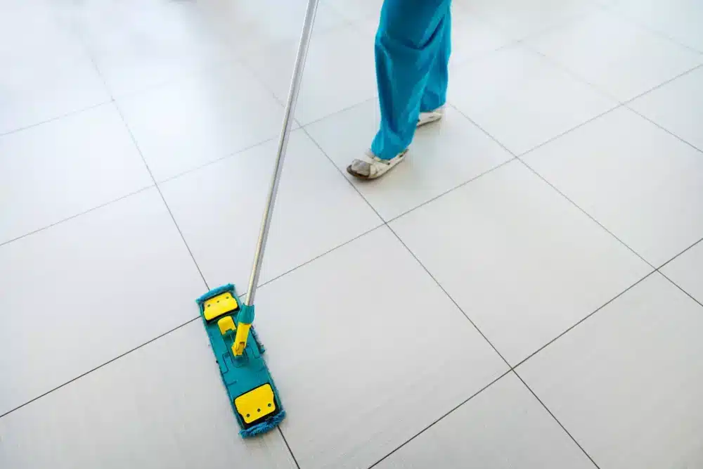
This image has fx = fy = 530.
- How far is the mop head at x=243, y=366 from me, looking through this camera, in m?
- around 1.322 metres
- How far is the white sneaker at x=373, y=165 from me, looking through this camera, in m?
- around 1.723 metres
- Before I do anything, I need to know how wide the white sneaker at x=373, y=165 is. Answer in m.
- around 0.087 metres
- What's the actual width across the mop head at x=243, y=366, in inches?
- around 4.5 inches
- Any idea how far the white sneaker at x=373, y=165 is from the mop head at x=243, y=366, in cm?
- around 76.1 centimetres
